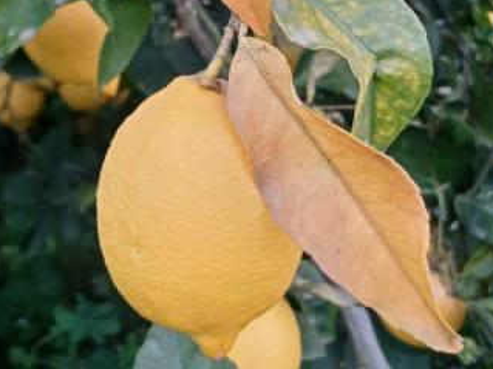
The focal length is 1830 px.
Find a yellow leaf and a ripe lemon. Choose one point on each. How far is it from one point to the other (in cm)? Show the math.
Yellow leaf: at (337, 198), depth ≈ 54.5 cm
Ripe lemon: at (189, 220), depth ≈ 60.8 cm
Difference across the image ≈ 4.6 cm
Depth difference = 60.8 − 54.5 = 6.3 cm
Straight-line distance = √(difference across the image² + depth difference²) = √(4.6² + 6.3²) = 7.8 cm
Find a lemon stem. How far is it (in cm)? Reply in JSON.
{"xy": [220, 53], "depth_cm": 62.9}
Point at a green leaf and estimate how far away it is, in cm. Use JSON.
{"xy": [356, 33], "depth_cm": 59.4}
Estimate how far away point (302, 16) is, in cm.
59.4
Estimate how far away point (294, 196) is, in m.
0.55
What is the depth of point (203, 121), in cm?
61.7
